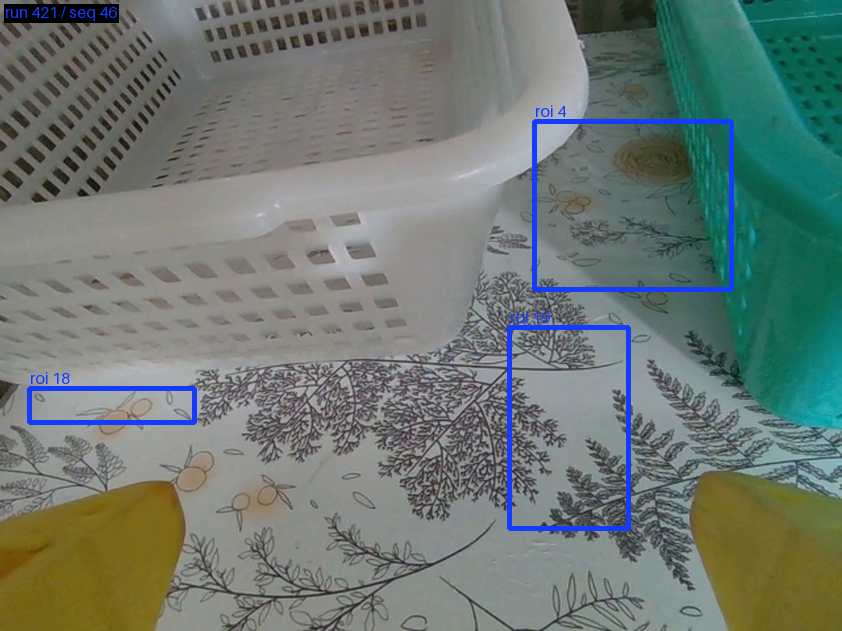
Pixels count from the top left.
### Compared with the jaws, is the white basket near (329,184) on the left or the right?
left

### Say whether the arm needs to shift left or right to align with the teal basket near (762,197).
right

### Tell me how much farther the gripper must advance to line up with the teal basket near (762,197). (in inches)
0.4 in

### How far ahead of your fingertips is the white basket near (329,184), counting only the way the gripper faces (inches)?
1.0 in

